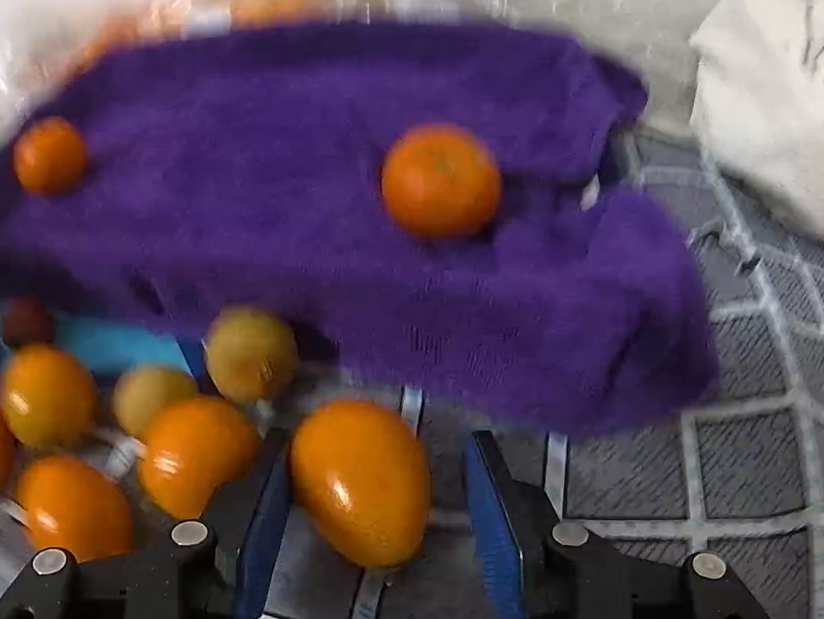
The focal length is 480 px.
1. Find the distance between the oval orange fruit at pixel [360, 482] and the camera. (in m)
0.096 metres
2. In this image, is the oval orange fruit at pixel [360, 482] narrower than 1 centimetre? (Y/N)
N
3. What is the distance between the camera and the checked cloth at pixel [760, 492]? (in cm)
10.1 centimetres
